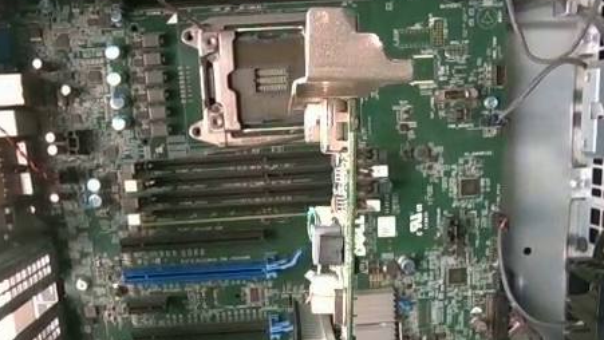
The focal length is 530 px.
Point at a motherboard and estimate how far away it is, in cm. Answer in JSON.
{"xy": [261, 101], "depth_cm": 31.9}
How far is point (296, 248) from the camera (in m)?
0.339
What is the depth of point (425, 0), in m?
0.313
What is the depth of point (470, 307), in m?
0.351
